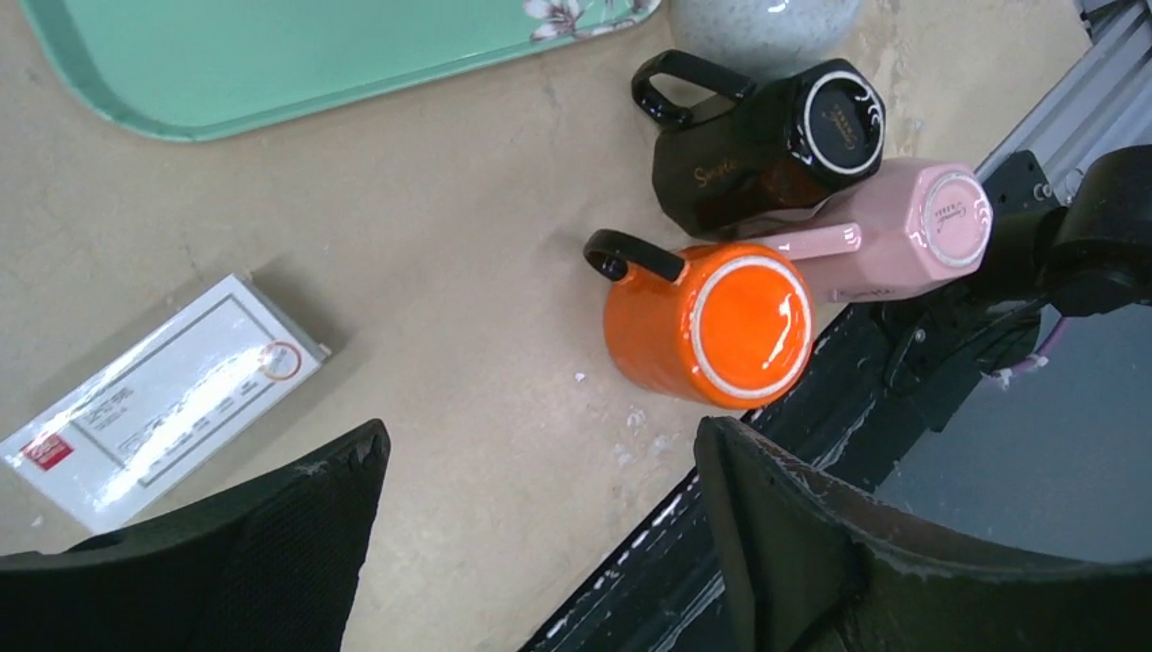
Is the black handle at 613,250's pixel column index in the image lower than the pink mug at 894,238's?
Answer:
yes
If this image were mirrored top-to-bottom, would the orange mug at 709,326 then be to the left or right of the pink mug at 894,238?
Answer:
left
